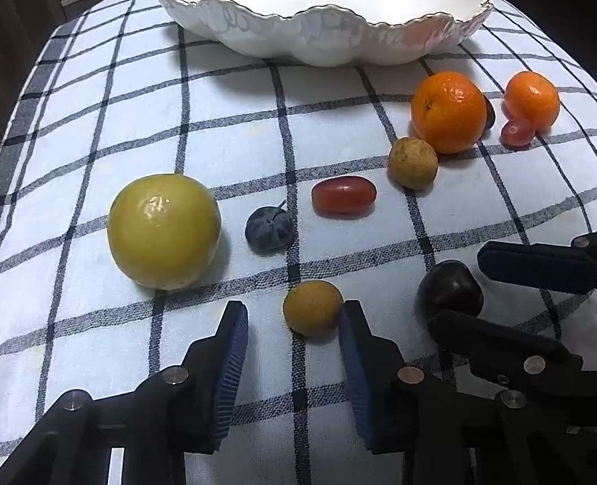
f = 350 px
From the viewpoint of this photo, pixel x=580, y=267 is 10 centimetres away.
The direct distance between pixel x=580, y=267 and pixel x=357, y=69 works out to 19 centimetres.
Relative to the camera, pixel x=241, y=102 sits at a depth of 20 centimetres.
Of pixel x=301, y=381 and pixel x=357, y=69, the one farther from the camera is pixel x=357, y=69.
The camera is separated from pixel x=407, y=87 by 21 centimetres.
